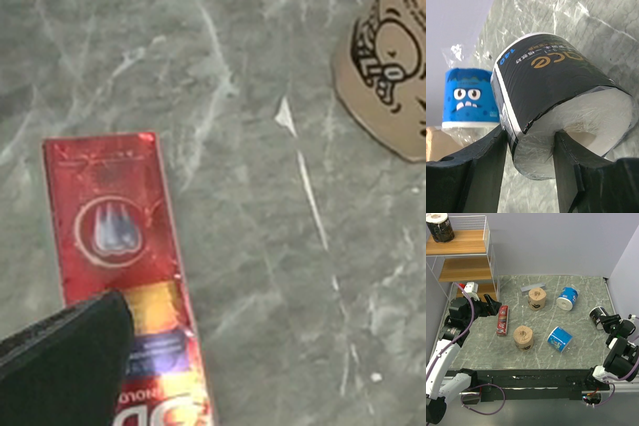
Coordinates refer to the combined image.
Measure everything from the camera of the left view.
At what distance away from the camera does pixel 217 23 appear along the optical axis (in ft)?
1.666

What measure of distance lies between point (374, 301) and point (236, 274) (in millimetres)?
80

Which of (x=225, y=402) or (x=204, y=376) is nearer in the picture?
(x=204, y=376)

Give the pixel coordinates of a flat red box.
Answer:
(139, 345)

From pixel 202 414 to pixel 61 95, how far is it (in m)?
0.192

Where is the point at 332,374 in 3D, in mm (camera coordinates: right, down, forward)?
(64, 87, 437)

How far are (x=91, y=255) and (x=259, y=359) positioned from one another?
4.08 inches

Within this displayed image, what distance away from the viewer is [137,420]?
1.221 feet

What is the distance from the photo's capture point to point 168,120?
475 millimetres

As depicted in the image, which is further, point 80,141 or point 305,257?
point 305,257

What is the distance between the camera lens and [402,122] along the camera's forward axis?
0.470m

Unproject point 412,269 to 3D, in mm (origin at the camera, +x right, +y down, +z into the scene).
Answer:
(117, 33, 472)

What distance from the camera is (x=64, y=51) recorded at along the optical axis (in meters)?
0.478

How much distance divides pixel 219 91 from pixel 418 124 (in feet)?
0.386

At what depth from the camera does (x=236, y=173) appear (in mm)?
471

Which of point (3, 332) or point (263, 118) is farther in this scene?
point (263, 118)

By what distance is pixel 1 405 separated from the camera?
0.111m

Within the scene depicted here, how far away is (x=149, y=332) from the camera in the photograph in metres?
0.386
